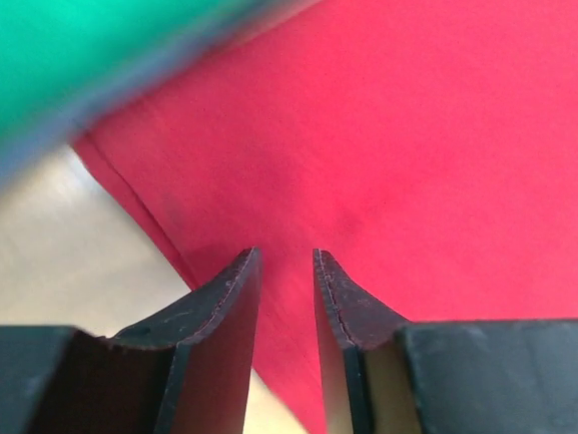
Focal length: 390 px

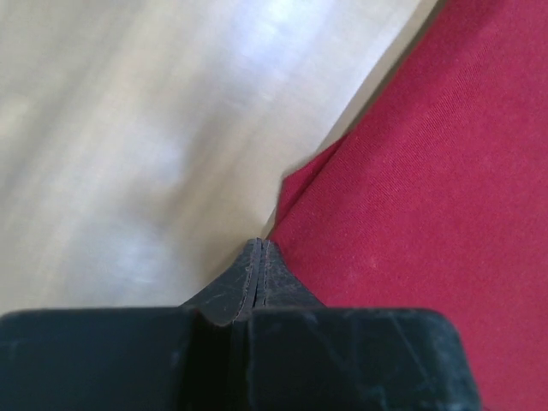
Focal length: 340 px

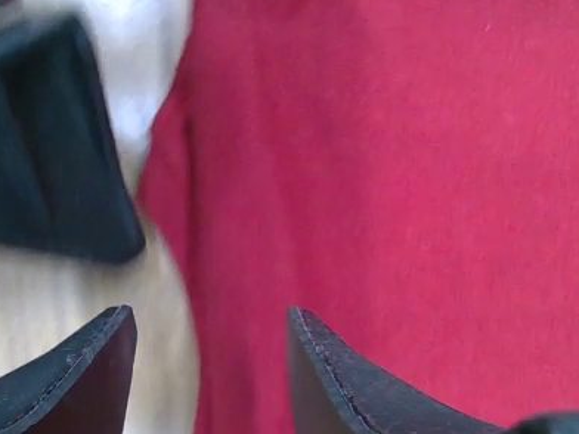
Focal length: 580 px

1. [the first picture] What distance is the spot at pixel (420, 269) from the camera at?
Along the camera's viewing axis, the spot at pixel (420, 269) is 194 mm out.
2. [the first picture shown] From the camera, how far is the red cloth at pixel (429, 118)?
Measured from the camera, the red cloth at pixel (429, 118) is 183 mm away.
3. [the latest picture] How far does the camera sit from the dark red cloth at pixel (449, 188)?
The z-distance from the camera to the dark red cloth at pixel (449, 188) is 201 mm.
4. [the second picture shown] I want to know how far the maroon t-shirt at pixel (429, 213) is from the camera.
The camera sees the maroon t-shirt at pixel (429, 213) at a depth of 162 mm.
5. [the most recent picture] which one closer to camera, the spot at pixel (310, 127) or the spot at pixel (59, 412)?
Between the spot at pixel (310, 127) and the spot at pixel (59, 412), the one that comes first in depth is the spot at pixel (59, 412).
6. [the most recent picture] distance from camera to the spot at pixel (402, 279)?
The camera is separated from the spot at pixel (402, 279) by 199 mm.
